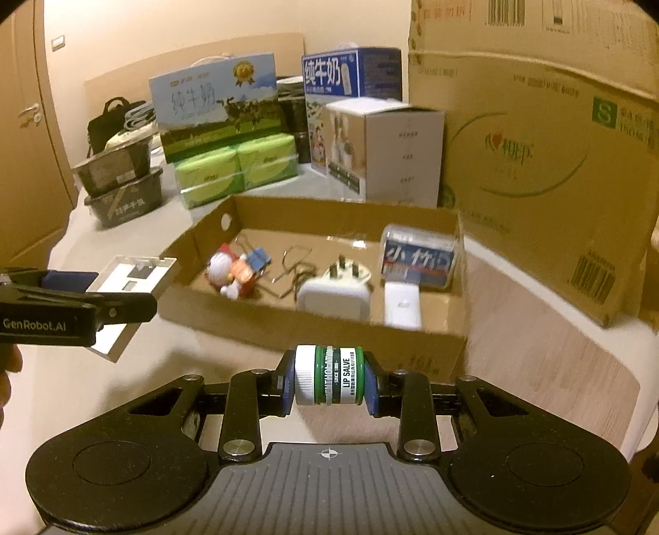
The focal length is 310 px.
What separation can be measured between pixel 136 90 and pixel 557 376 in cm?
186.6

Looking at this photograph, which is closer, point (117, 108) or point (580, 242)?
point (580, 242)

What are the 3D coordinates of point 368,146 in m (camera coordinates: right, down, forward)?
(0.046, -0.169, 0.349)

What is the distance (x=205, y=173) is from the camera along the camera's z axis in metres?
0.54

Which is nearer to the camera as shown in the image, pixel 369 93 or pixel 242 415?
pixel 242 415

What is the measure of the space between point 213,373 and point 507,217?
392mm

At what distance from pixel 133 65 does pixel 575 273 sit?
74.52 inches

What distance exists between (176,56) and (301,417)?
1.79 meters

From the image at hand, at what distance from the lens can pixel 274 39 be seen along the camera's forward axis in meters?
1.36

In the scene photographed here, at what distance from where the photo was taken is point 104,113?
1.05m

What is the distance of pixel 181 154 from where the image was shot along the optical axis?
551 mm

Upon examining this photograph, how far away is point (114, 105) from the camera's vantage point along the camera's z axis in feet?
3.57

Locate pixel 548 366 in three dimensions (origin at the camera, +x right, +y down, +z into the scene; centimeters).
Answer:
(21.7, 8.1, 24.2)

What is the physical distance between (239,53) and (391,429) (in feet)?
6.13

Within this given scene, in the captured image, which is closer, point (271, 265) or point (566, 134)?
point (566, 134)

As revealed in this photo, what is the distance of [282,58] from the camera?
57.04 inches

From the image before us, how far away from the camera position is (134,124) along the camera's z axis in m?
0.92

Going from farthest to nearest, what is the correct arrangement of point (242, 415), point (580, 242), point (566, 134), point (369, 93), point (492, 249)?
point (369, 93), point (492, 249), point (580, 242), point (566, 134), point (242, 415)

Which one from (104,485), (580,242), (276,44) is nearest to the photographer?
(104,485)

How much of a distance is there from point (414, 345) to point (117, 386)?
0.30 m

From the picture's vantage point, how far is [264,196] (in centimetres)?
42.6

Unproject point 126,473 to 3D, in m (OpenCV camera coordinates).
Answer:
(-0.039, 0.036, 0.041)

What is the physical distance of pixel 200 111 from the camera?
20.37 inches
